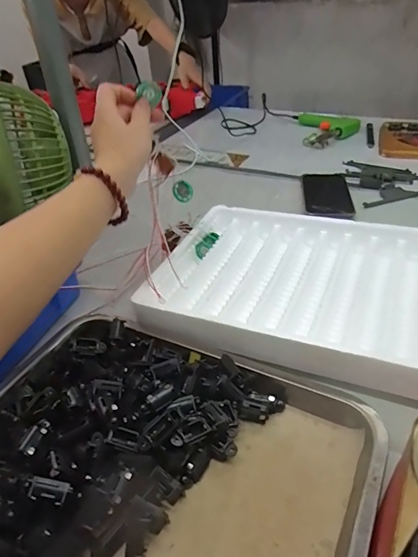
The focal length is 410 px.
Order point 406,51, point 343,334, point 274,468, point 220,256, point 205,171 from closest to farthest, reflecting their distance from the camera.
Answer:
point 274,468
point 343,334
point 220,256
point 205,171
point 406,51

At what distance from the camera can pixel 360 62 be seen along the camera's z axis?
7.119 ft

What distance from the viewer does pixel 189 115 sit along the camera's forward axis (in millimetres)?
1138

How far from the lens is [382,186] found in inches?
28.07

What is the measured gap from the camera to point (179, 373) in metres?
0.379

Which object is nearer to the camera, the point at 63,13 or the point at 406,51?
the point at 63,13

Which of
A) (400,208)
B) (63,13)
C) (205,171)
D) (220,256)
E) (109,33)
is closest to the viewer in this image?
(220,256)

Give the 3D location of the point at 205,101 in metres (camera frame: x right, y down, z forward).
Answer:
(-0.010, -0.499, 1.151)

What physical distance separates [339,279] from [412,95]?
2.084 metres

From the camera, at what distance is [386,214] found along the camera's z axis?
65.6 centimetres

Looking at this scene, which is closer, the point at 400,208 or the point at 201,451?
the point at 201,451

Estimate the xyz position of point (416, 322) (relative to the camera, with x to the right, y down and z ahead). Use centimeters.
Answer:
(21.6, 4.5, 42.3)

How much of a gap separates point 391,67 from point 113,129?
2.222 meters

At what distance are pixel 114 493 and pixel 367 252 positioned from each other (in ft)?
1.328

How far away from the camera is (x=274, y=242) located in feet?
1.855

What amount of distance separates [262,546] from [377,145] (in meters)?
0.823

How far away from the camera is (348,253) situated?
531 mm

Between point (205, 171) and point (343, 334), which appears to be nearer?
point (343, 334)

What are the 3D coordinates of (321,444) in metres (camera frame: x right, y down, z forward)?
(0.098, 0.144, 0.355)

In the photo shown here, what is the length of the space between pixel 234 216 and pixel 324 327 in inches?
10.12

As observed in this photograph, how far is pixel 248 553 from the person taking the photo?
0.291 m

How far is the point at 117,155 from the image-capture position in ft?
1.332

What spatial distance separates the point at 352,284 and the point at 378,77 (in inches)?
83.67
